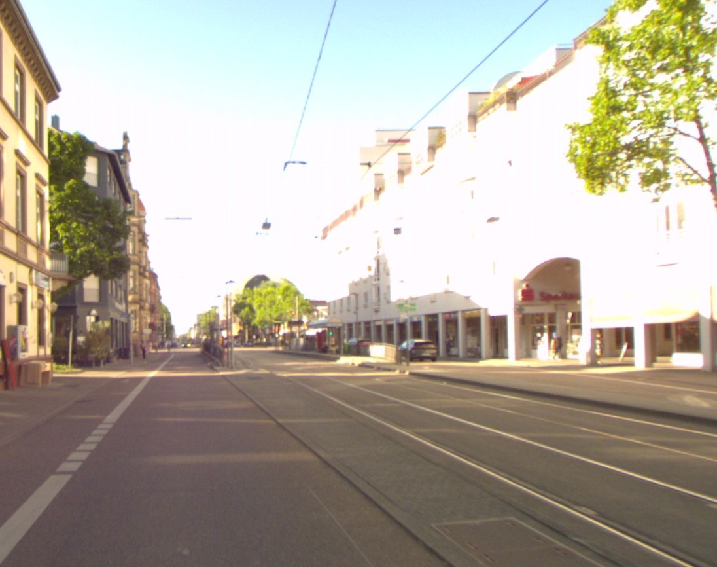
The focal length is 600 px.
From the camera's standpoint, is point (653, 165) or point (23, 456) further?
point (653, 165)

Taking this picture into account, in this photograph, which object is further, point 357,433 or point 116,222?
point 116,222

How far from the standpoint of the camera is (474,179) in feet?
150

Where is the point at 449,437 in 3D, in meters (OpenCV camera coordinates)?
(1.37, 2.63, 10.86)

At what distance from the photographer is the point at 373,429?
1157 cm

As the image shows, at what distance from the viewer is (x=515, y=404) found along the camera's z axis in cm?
1644

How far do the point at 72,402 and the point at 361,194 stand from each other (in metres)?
58.2

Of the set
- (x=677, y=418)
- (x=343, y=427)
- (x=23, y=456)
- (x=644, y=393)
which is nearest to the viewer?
(x=23, y=456)

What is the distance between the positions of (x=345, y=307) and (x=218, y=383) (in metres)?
54.7

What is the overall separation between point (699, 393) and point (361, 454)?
14.6 m

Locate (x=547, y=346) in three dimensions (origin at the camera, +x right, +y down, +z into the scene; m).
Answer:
(11.11, 4.18, 43.35)

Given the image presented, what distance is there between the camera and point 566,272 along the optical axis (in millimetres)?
41892

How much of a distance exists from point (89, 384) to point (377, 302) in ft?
149

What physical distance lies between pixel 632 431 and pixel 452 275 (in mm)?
37014

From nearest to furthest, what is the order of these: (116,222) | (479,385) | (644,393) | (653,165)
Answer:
(644,393), (479,385), (653,165), (116,222)

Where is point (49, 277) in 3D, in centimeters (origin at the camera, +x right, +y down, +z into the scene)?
(-1204, -36, 2119)

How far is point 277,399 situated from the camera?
15600 mm

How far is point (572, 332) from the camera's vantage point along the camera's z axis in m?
43.5

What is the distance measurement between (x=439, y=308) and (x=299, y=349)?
63.6 feet

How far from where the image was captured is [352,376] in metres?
26.9

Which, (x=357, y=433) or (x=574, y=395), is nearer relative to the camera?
(x=357, y=433)

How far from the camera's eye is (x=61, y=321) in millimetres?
41229

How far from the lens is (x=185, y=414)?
12143mm
